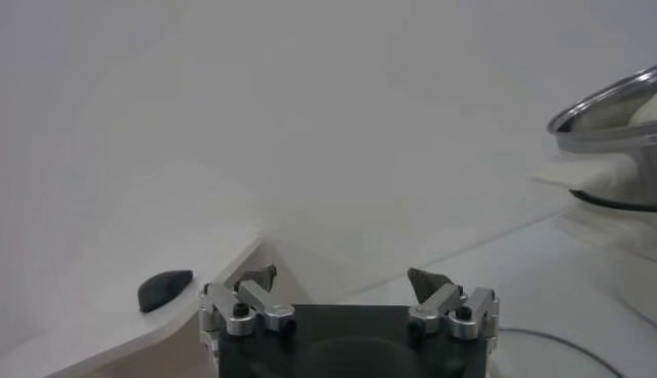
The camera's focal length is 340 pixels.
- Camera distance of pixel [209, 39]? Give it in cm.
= 63.0
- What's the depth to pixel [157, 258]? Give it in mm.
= 754
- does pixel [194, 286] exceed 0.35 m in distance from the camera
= Yes.
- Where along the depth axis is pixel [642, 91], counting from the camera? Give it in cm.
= 39.3
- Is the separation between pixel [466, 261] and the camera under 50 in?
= Yes.
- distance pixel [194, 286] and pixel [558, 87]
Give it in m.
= 0.711
